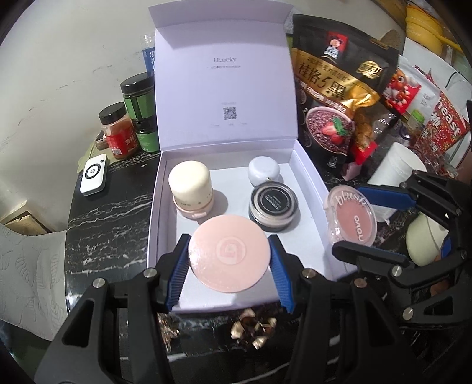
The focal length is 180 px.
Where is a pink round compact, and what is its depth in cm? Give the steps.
Location: (229, 253)
Edge pixels: (189, 263), (269, 243)
Span in the image = √((269 − 189)² + (263 − 243)²) = 82 px
Actual span ≈ 4.9 cm
Depth = focal length × actual span ÷ span in the image = 180 × 4.9 ÷ 82 = 10.8 cm
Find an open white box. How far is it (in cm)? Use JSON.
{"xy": [309, 177], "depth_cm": 25.5}
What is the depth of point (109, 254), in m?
0.21
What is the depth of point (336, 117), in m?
0.25
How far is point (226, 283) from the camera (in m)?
0.09
